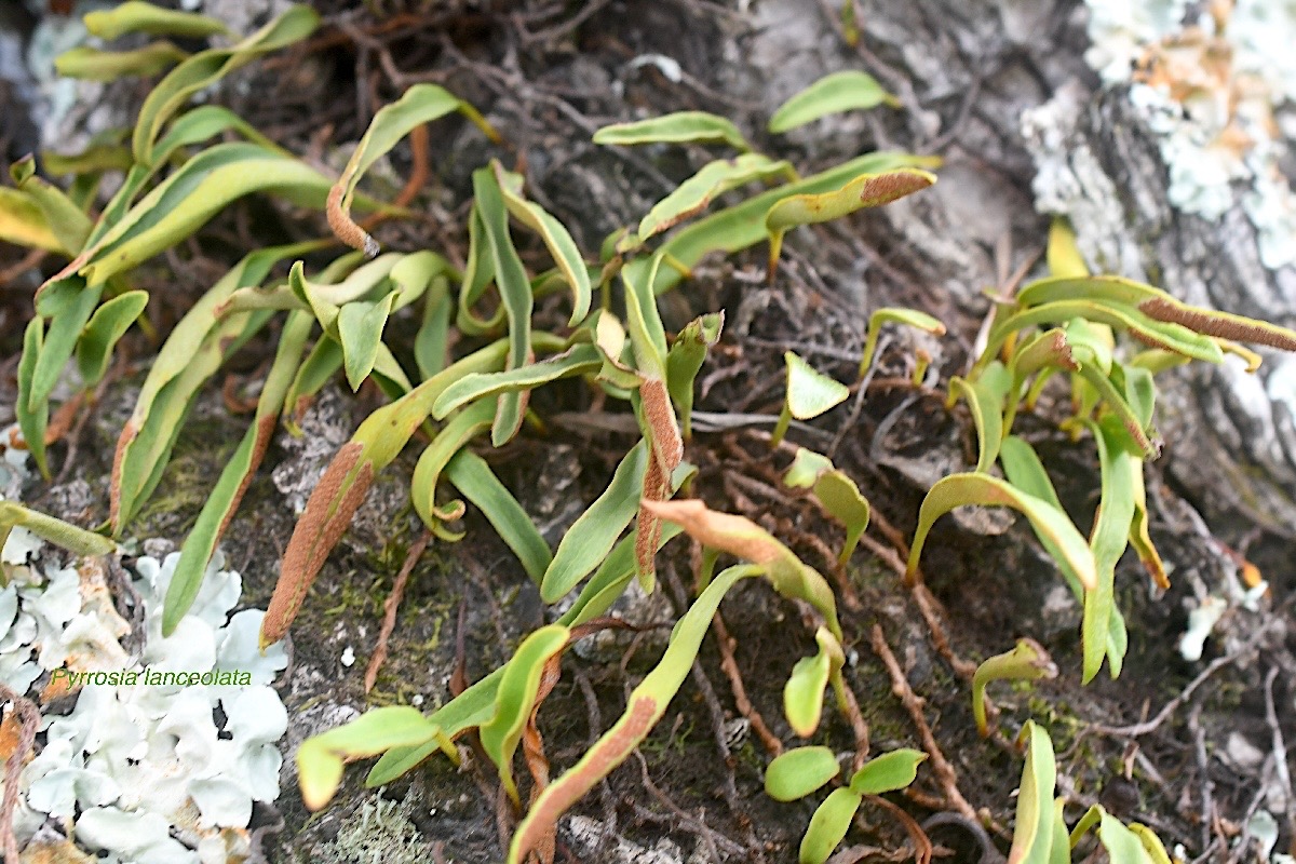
how far is the small young leaf seen at <1016, 500> from the lanceolate green leaf seen at <234, 475> in real life
Use cm. A rough figure will do. Don't use digits.

ten centimetres

